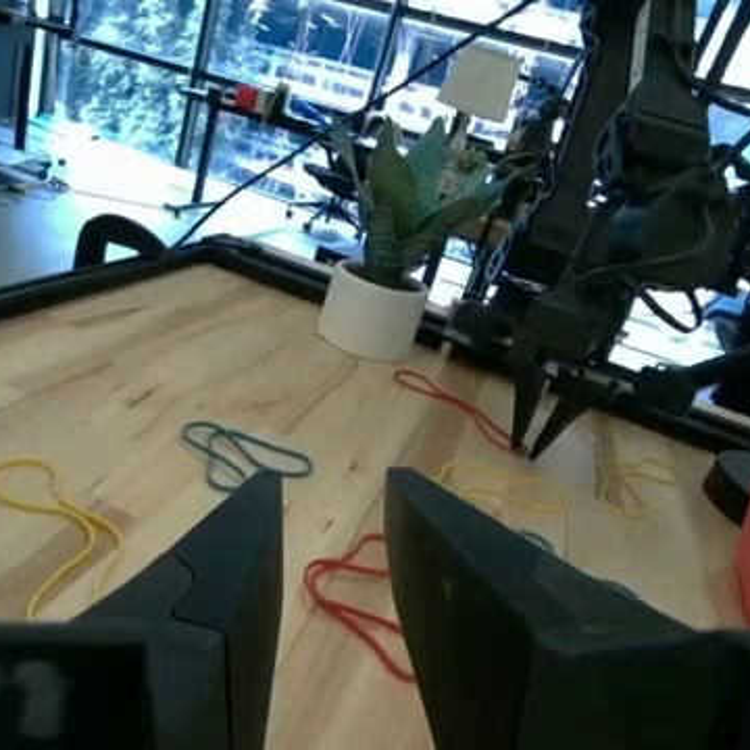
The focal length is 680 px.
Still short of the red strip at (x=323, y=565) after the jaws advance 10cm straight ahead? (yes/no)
Yes
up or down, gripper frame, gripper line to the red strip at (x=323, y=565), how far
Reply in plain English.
A correction of 16.3cm down.
